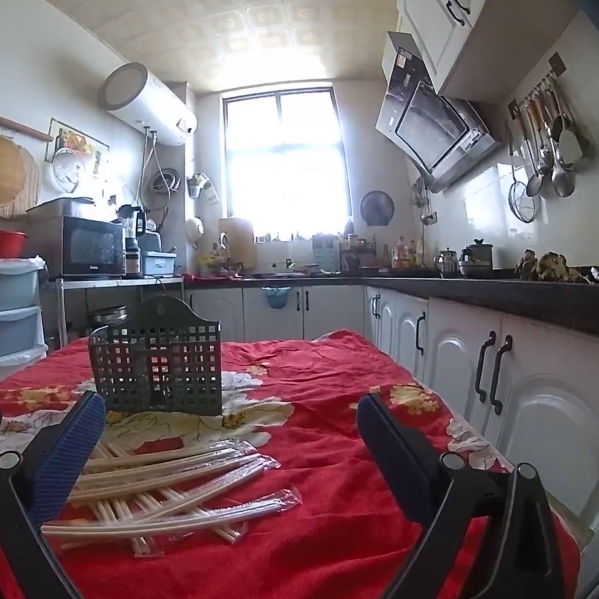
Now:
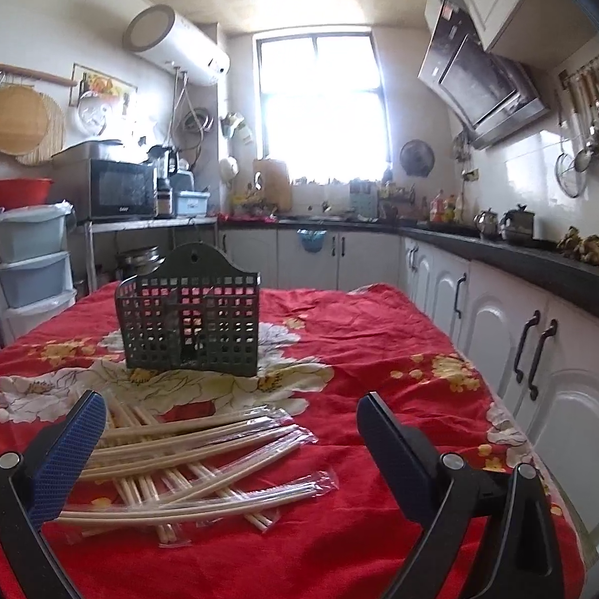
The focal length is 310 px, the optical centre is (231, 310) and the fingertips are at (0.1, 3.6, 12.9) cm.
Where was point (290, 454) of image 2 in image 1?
[254, 477]
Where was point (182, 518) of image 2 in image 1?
[156, 531]
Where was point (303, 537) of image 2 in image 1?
[270, 544]
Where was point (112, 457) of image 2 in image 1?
[89, 483]
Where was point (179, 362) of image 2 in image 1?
[148, 405]
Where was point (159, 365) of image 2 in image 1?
[130, 408]
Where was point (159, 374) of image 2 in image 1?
[130, 415]
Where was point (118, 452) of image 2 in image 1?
[94, 478]
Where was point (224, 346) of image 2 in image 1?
[190, 389]
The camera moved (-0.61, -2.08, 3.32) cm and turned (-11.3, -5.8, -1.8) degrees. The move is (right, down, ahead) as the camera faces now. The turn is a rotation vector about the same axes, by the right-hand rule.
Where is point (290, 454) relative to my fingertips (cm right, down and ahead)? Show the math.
Match in image 1: (254, 477)
Lens distortion: too large to triangulate
Depth ≈ 24.1 cm
Right of the camera ≈ 5.0 cm
Down from the camera ≈ 12.3 cm
Offset = (right, down, depth) − fingertips = (5.0, 12.3, 24.1) − (0.1, 3.6, 12.9) = (4.9, 8.7, 11.2) cm
Between the fingers? no
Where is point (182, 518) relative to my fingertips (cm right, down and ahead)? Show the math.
Match in image 1: (156, 531)
Lens distortion: too large to triangulate
Depth ≈ 16.7 cm
Right of the camera ≈ -3.3 cm
Down from the camera ≈ 13.6 cm
Offset = (right, down, depth) − fingertips = (-3.3, 13.6, 16.7) − (0.1, 3.6, 12.9) = (-3.4, 10.0, 3.8) cm
Between the fingers? no
